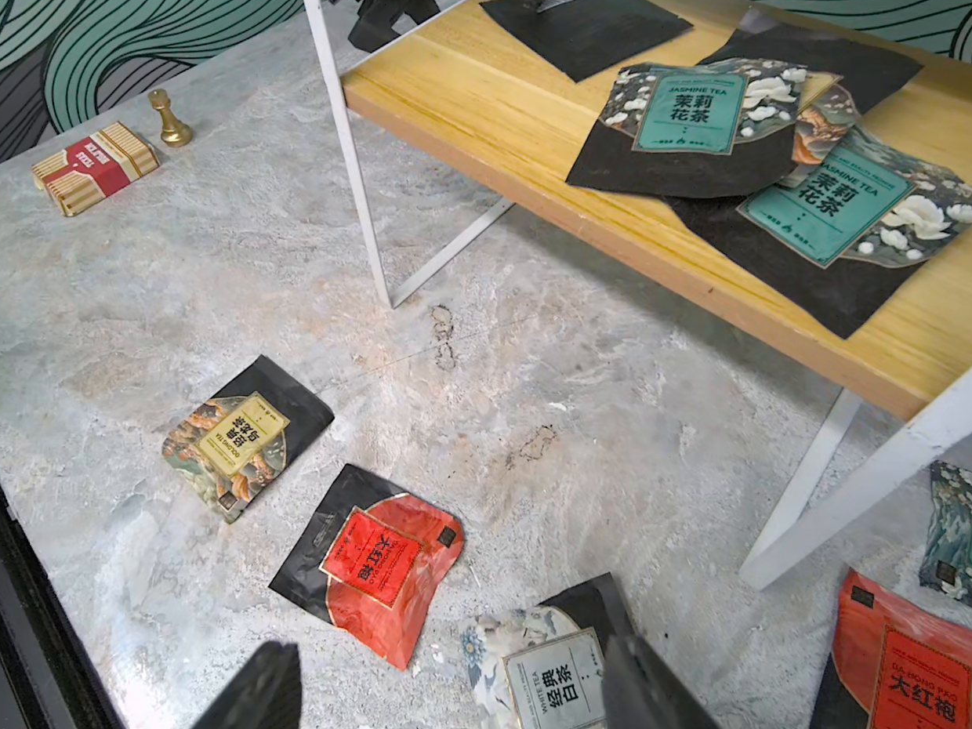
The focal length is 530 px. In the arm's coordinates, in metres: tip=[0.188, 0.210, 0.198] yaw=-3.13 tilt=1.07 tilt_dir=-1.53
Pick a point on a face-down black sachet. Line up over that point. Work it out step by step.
Face-down black sachet: pixel (586, 25)
Spot straight below the gripper: (467, 722)
Gap right in the picture ≈ 0.071 m
Gap up in the picture ≈ 0.279 m
Picture right, in the arm's axes = (cos(yaw), sin(yaw)) = (cos(-3.13), sin(-3.13)) = (-1.000, -0.012)
Picture up, in the arm's axes = (-sin(yaw), cos(yaw)) = (0.012, -1.000)
Move = gap right × picture right + gap up × picture up = 0.071 × (-1.000, -0.012) + 0.279 × (0.012, -1.000) = (-0.068, -0.280) m
New position = tip + move = (0.188, 0.210) + (-0.068, -0.280) = (0.120, -0.070) m
Length of the move = √((-0.068)² + (-0.280)²) = 0.288 m
Lined up before moving (within 0.02 m)? 0.288 ≥ 0.02, so no
